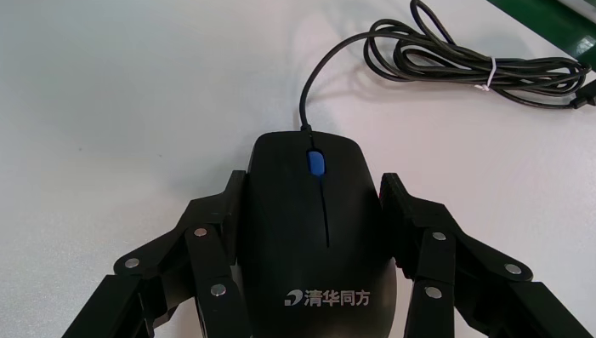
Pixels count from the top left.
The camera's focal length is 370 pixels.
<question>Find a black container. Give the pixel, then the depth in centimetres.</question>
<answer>I don't see a black container.</answer>
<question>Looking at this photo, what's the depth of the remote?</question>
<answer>The camera can't see the remote from here.</answer>
